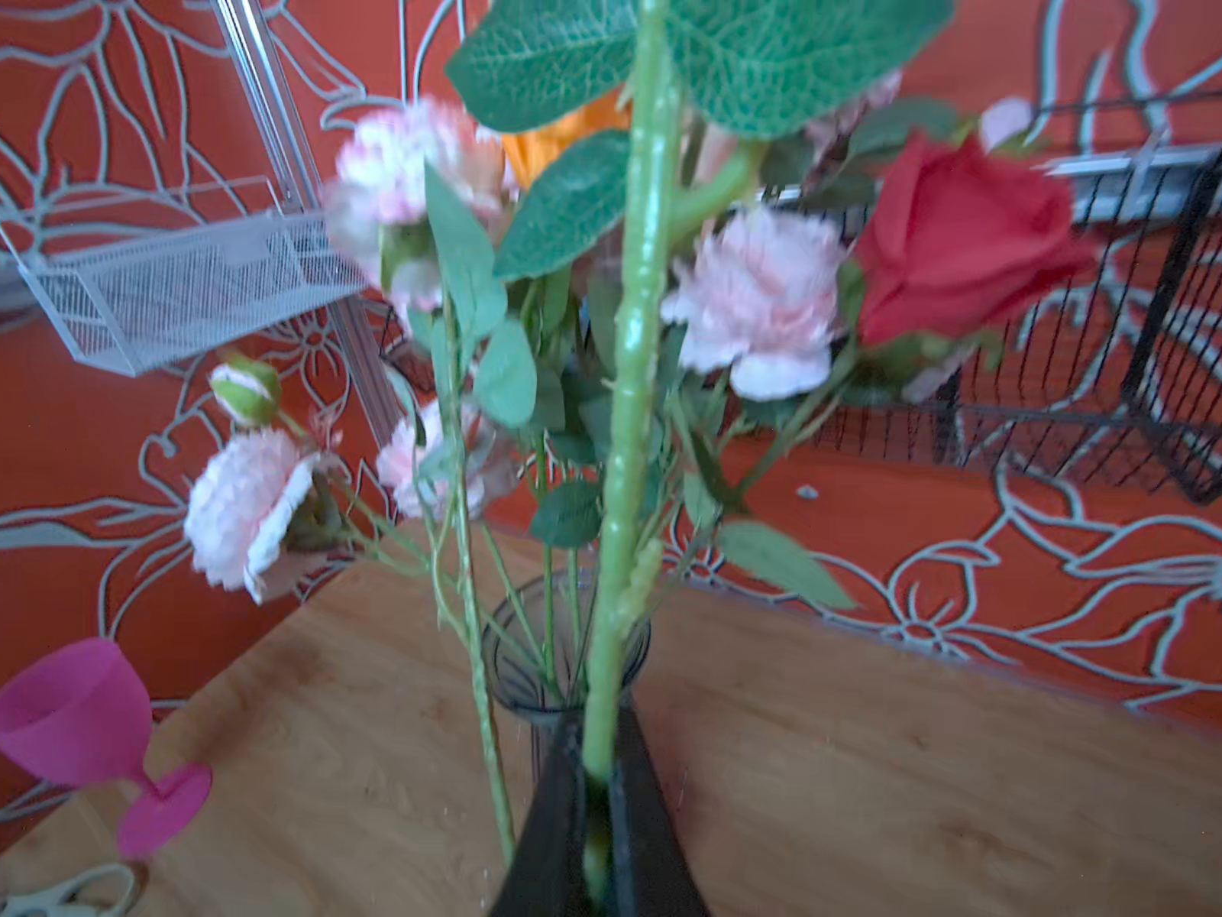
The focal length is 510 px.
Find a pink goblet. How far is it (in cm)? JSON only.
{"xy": [66, 717], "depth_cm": 37.8}
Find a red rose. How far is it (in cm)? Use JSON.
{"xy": [968, 243], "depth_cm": 13.5}
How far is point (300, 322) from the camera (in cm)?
69.9
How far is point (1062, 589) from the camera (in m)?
0.435
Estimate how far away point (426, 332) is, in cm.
23.5
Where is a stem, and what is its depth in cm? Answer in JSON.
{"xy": [647, 202], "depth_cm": 6.4}
